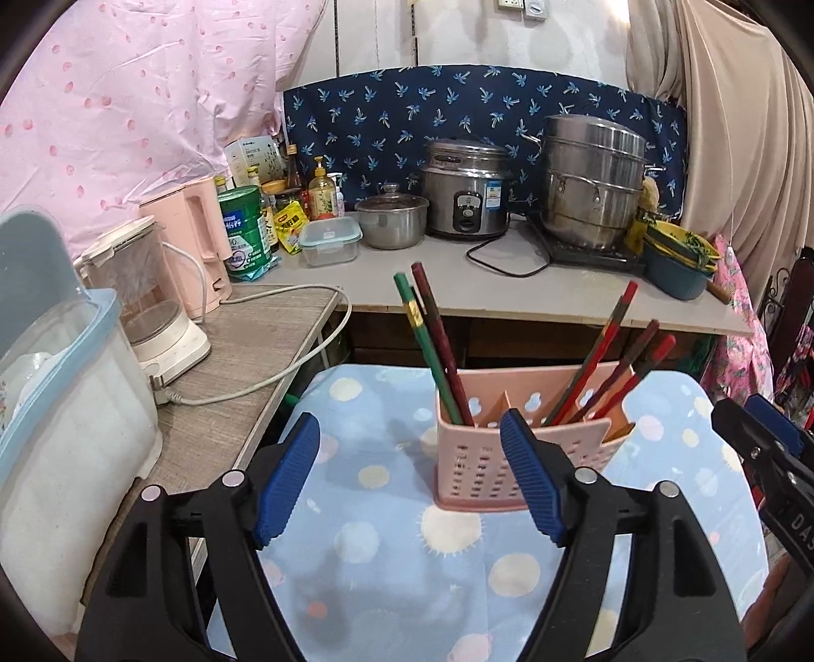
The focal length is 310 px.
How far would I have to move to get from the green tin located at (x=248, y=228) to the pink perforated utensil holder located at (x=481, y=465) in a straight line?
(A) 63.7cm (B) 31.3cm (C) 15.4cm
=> (A) 63.7cm
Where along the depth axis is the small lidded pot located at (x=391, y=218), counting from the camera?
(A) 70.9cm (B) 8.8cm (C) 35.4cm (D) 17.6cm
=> (A) 70.9cm
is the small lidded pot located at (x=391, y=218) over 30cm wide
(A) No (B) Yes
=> (A) No
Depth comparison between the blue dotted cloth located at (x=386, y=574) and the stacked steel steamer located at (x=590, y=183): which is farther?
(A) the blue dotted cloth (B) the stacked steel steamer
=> (B) the stacked steel steamer
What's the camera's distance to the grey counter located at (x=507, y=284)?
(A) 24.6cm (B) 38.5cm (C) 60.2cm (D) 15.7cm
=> (C) 60.2cm
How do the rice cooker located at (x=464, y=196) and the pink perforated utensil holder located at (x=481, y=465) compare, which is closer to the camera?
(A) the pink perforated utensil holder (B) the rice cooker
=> (A) the pink perforated utensil holder
